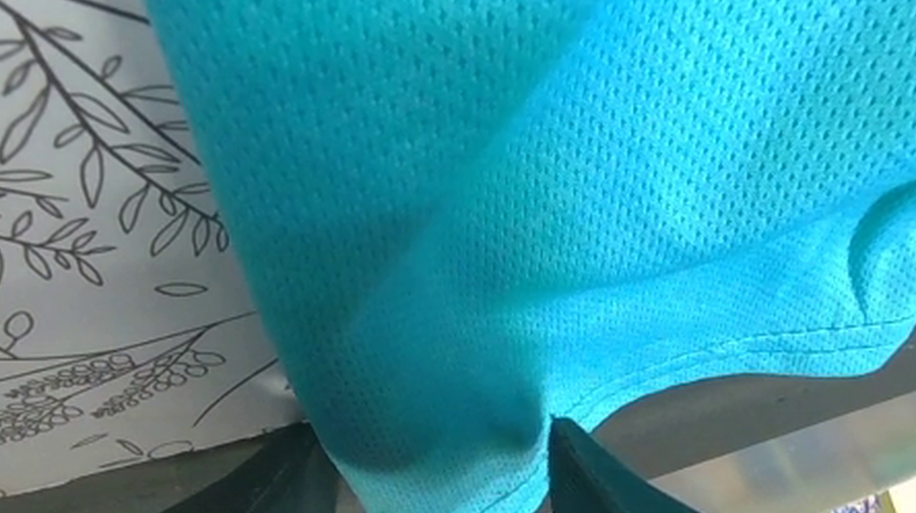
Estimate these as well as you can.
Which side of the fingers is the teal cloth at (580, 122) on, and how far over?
0.016 m right
